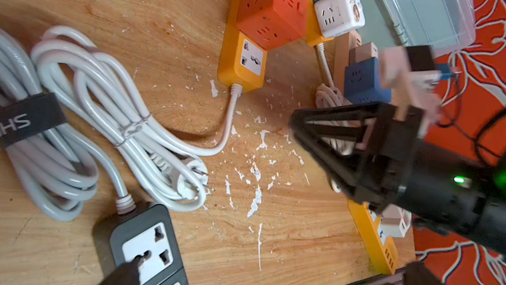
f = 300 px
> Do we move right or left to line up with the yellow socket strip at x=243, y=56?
left
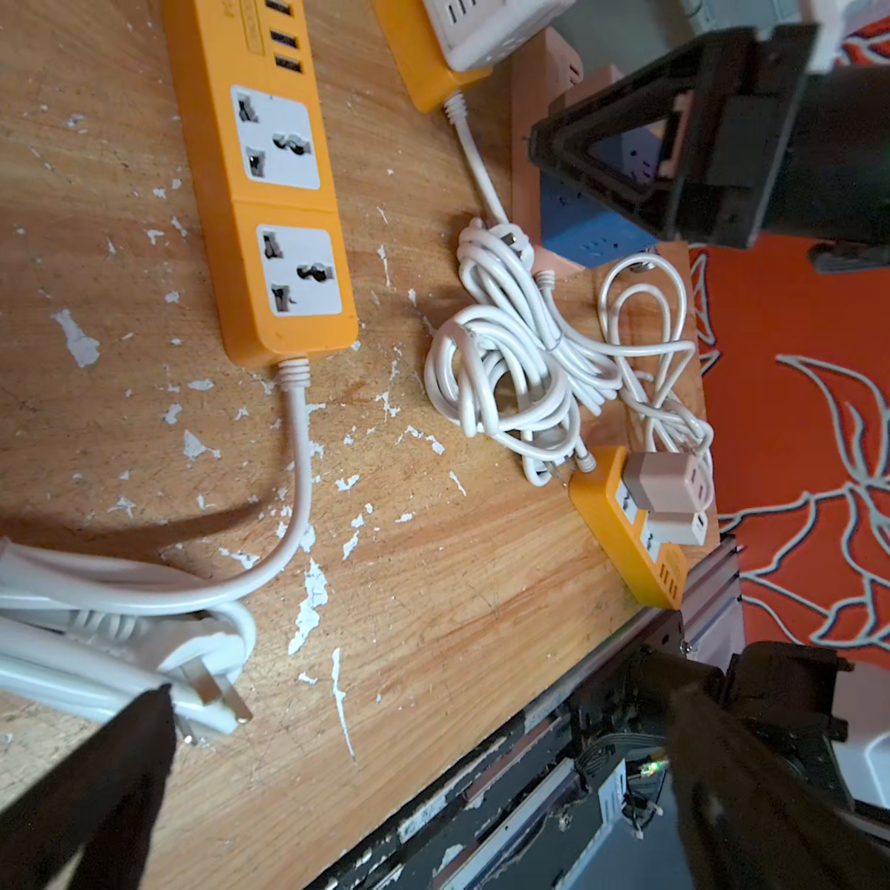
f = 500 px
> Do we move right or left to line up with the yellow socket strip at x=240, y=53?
left
